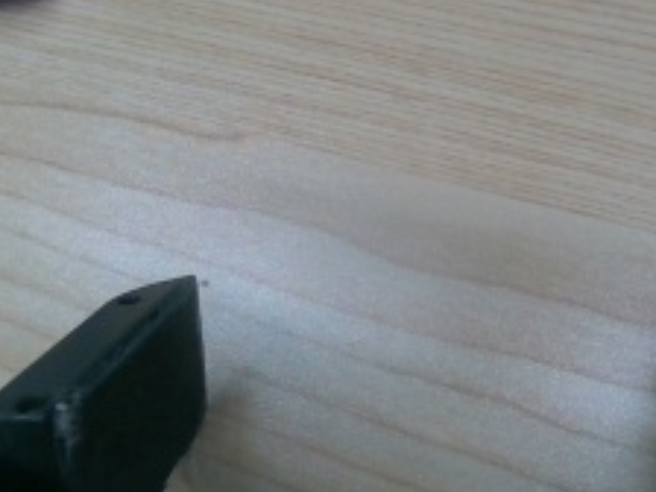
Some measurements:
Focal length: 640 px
At what distance from the camera does the spot at pixel [329, 279] appear, in cm?
=> 11.2 centimeters
Report the point-to-point distance between the spot at pixel [557, 288] and the spot at pixel [127, 42]. Report lengths in cm.
=> 10.6 centimeters
Range to the spot at pixel [557, 288], in cm?
=> 10.6 centimeters
How much is the distance from the spot at pixel [393, 51] to the spot at pixel [209, 36], in cm?
=> 4.1 centimeters
Where along the depth axis is the spot at pixel [393, 51], counting from the camera, in cm?
=> 13.9 centimeters
